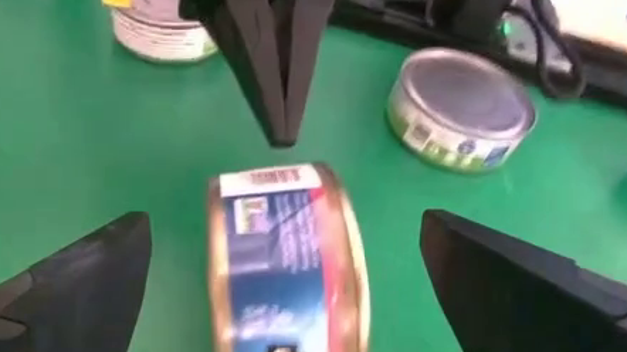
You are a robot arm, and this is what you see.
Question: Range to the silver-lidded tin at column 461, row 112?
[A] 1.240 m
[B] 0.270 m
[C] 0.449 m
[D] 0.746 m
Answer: [B]

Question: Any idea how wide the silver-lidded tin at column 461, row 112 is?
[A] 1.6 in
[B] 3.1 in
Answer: [B]

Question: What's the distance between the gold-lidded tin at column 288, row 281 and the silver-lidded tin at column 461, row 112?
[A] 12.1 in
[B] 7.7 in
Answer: [B]

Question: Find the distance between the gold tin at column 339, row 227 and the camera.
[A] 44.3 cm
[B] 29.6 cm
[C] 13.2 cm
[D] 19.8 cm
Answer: [C]

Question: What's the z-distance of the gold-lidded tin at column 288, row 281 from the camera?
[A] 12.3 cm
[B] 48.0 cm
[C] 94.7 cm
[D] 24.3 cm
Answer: [A]

